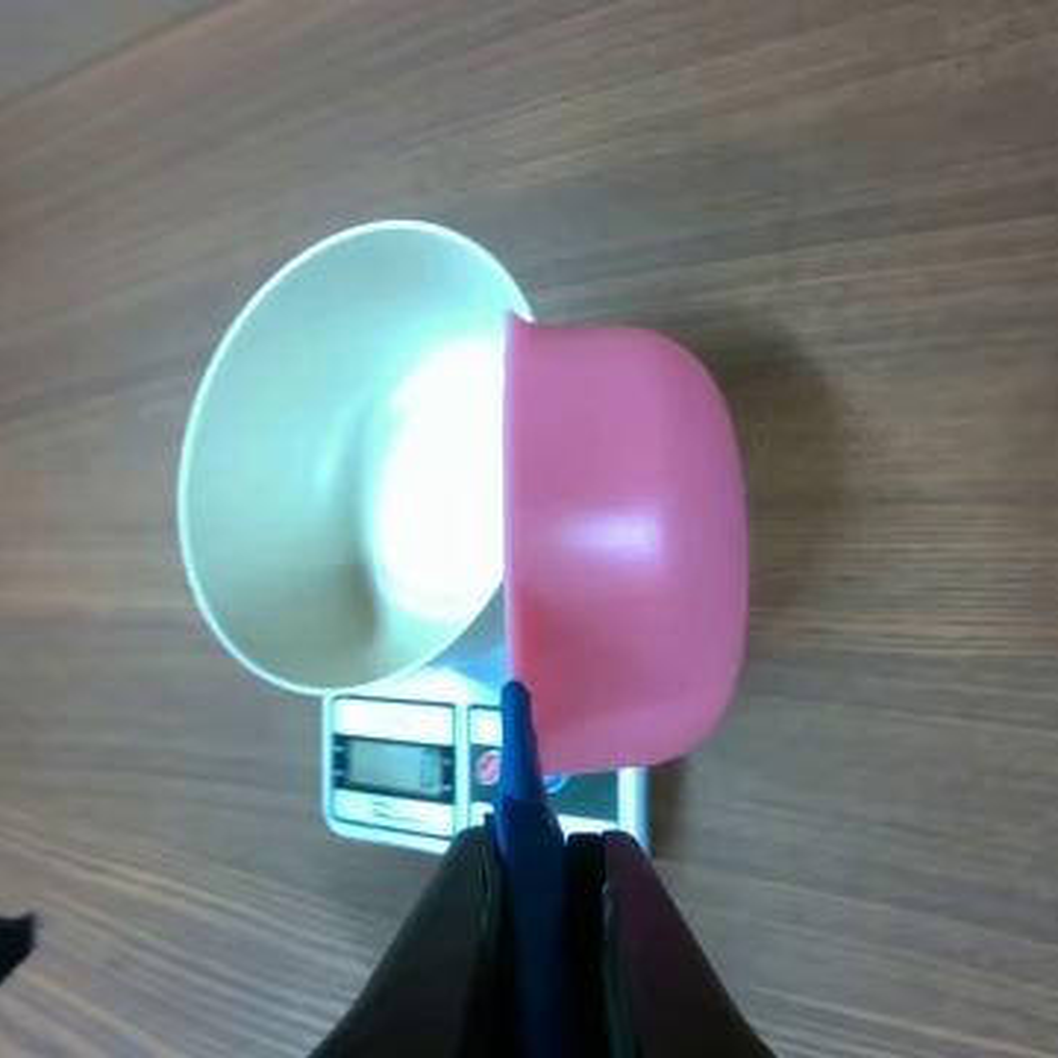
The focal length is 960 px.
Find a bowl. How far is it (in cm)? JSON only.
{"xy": [342, 442], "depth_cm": 40.6}
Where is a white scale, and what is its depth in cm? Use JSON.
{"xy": [407, 733], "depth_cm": 39.7}
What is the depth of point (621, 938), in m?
0.07
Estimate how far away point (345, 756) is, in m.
0.41
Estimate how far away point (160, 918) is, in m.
0.49
